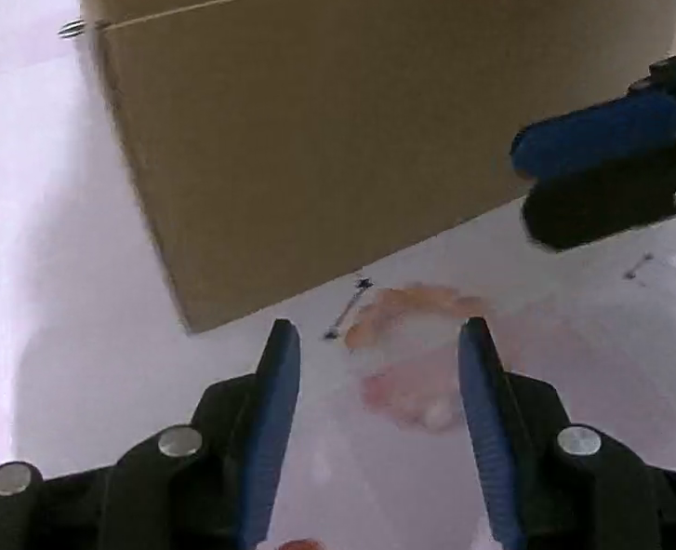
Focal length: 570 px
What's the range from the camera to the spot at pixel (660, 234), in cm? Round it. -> about 22 cm
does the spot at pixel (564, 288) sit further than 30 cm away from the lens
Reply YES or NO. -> NO
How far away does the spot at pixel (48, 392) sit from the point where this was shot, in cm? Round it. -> about 18 cm
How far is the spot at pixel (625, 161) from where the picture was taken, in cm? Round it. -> about 13 cm
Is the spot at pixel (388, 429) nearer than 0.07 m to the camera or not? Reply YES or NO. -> NO
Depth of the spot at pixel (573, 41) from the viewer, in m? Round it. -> about 0.18 m
